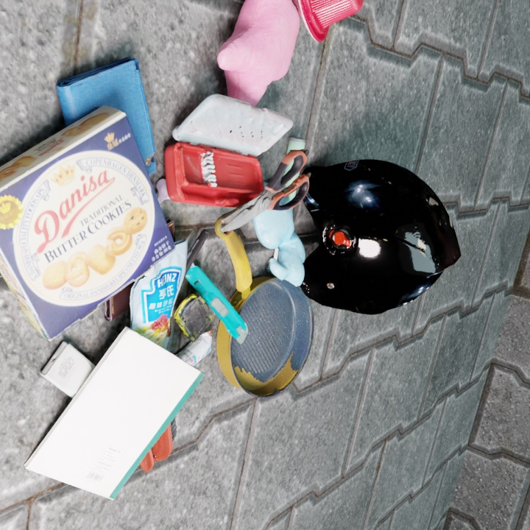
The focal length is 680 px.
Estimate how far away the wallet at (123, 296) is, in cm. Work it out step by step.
Endpoints: (175, 224), (107, 320)
Actual size ≈ 14.7 cm
Size in the image = √((175 − 107)² + (320 − 224)²) = 118 px
Depth = focal length × actual size ÷ size in the image = 680 × 14.7 ÷ 118 = 84.7 cm
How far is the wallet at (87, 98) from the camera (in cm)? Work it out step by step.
Endpoints: (126, 58), (151, 175)
Actual size ≈ 13.1 cm
Size in the image = √((151 − 126)² + (175 − 58)²) = 120 px
Depth = focal length × actual size ÷ size in the image = 680 × 13.1 ÷ 120 = 74.2 cm
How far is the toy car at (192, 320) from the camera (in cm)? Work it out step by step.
Endpoints: (184, 298), (205, 332)
Actual size ≈ 5.6 cm
Size in the image = √((205 − 184)² + (332 − 298)²) = 40 px
Depth = focal length × actual size ÷ size in the image = 680 × 5.6 ÷ 40 = 95.2 cm
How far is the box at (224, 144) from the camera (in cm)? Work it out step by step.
Endpoints: (231, 97), (196, 205)
Actual size ≈ 14.9 cm
Size in the image = √((231 − 196)² + (205 − 97)²) = 114 px
Depth = focal length × actual size ÷ size in the image = 680 × 14.9 ÷ 114 = 88.9 cm
